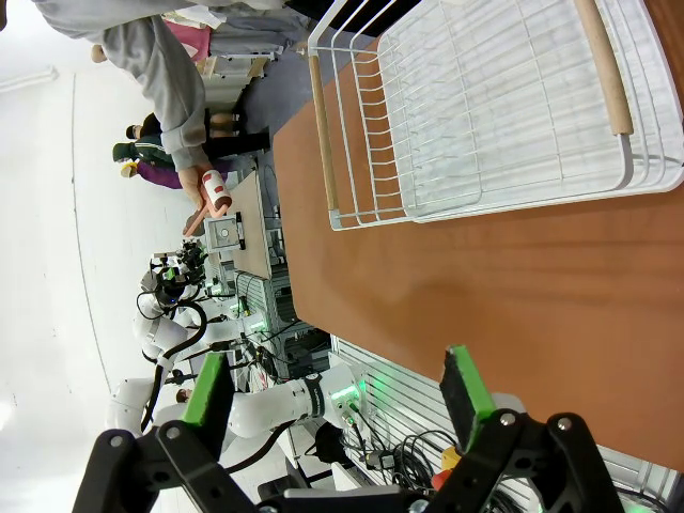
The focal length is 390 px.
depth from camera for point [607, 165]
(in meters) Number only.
0.30
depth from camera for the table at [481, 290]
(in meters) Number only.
0.49
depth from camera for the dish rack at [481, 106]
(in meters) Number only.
0.43
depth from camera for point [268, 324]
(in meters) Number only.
2.13
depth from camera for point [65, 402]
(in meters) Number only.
2.74
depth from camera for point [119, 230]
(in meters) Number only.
3.06
